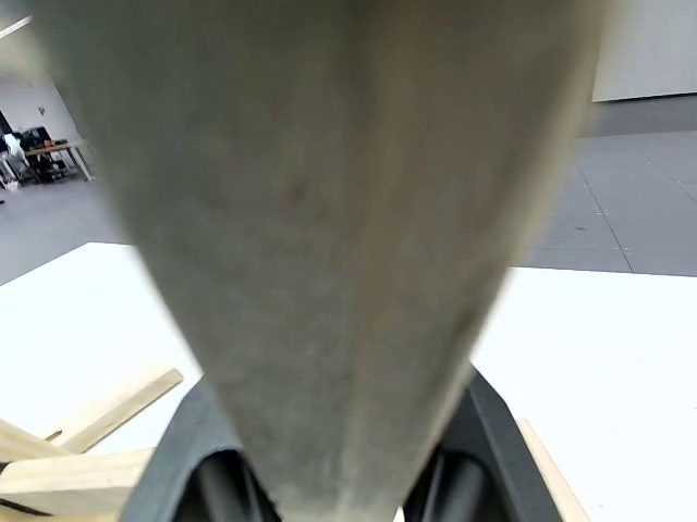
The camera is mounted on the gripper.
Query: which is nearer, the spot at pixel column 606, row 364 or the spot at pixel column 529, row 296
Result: spot at pixel column 606, row 364
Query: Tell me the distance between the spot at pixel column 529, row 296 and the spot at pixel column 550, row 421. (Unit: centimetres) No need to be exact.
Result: 14
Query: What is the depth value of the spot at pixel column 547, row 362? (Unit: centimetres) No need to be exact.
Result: 26
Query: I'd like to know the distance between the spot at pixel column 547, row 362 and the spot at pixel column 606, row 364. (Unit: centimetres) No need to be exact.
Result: 4
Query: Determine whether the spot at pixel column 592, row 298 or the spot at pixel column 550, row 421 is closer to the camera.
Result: spot at pixel column 550, row 421
